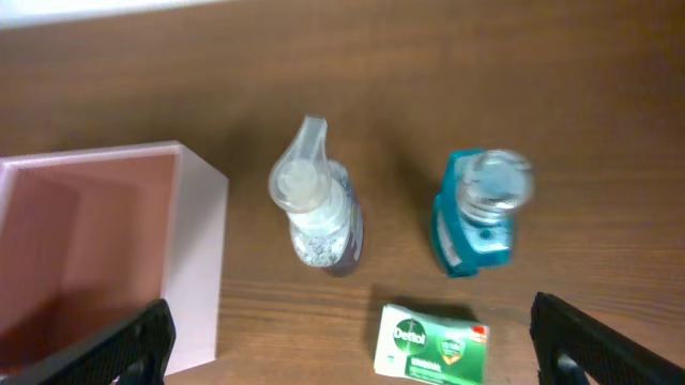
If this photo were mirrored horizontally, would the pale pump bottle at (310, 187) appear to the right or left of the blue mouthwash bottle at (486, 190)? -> right
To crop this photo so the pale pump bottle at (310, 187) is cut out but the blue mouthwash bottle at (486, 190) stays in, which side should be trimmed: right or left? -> left
